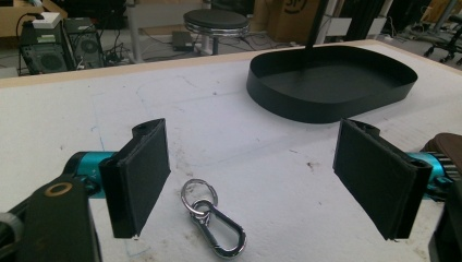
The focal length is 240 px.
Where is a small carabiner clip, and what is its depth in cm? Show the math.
Position in the image: (201, 221)
Opposite edges: (206, 238), (227, 217)
Apparent size = √((227 − 206)² + (238 − 217)²) = 30 px
Actual size ≈ 2.1 cm
Distance = focal length × actual size / apparent size = 240 × 2.1 / 30 = 16.8 cm
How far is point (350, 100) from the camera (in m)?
0.284
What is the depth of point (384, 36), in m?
3.224
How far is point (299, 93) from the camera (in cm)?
34.6
